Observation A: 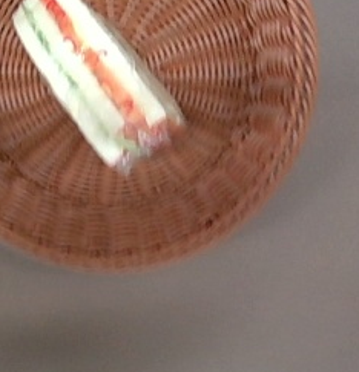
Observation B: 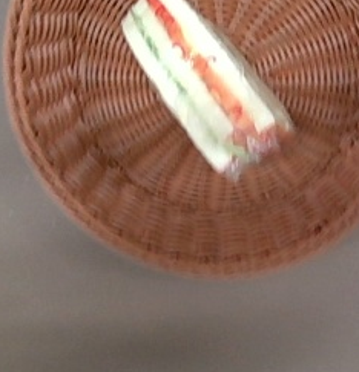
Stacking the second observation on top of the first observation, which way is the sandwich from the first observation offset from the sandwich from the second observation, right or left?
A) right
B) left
B
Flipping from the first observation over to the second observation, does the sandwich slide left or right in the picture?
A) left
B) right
B
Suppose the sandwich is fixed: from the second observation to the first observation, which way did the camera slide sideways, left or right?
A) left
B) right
B
